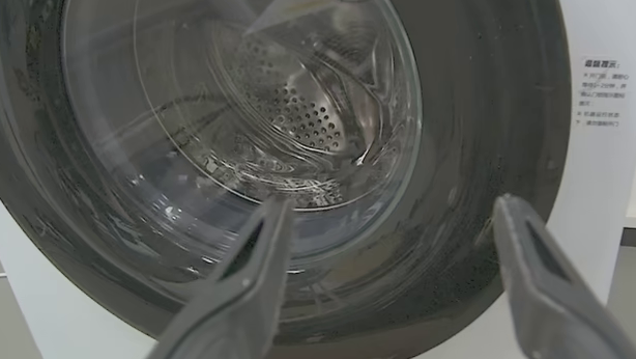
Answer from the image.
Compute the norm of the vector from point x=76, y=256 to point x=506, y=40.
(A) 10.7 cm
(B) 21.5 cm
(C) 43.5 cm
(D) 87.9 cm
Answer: C
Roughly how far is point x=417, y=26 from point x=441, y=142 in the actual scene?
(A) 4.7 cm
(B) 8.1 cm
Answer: B
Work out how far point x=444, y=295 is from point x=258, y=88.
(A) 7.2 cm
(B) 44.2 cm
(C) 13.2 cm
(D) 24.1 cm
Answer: D
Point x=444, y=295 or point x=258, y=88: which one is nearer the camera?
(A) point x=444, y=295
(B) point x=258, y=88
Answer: A
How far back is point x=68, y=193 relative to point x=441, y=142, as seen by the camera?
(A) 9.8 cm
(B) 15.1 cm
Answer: B
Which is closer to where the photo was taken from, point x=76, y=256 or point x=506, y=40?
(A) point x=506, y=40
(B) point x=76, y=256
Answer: A
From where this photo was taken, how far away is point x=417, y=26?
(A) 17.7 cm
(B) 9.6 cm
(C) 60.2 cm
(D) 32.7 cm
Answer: D
